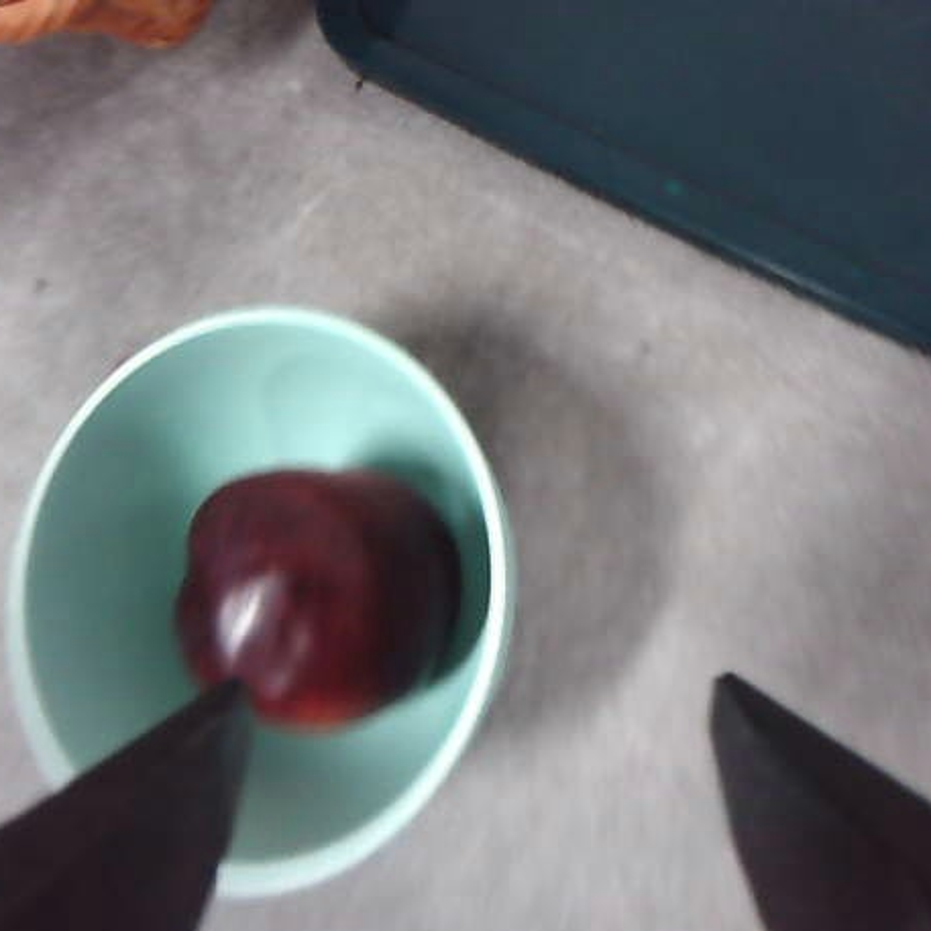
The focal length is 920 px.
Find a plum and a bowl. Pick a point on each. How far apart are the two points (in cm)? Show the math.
Plum: pixel (320, 595), depth ≈ 19.2 cm
Bowl: pixel (117, 469), depth ≈ 23.1 cm
Difference across the image ≈ 6.3 cm
Depth difference = 23.1 − 19.2 = 3.9 cm
Straight-line distance = √(difference across the image² + depth difference²) = √(6.3² + 3.9²) = 7.4 cm
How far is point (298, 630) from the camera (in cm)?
19.0
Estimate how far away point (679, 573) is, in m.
0.223
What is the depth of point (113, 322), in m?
0.289
